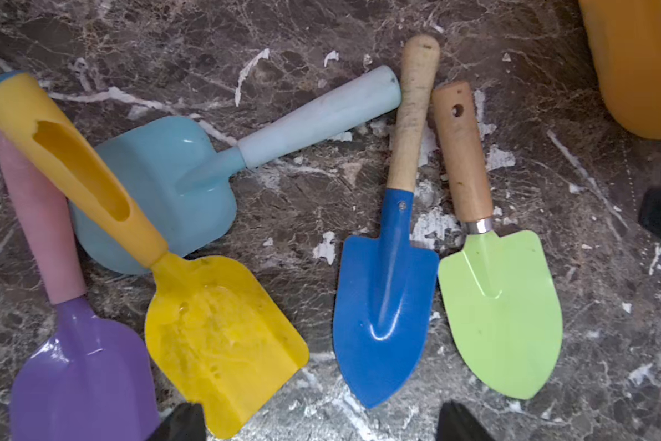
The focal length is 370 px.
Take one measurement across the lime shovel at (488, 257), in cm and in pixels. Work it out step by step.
Physical span ≈ 19.1 cm
Edge pixels: (442, 86), (527, 398)
Apparent span = √((527 − 442)² + (398 − 86)²) = 323 px
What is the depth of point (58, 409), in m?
0.191
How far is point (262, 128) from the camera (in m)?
0.222
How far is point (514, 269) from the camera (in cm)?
24.5
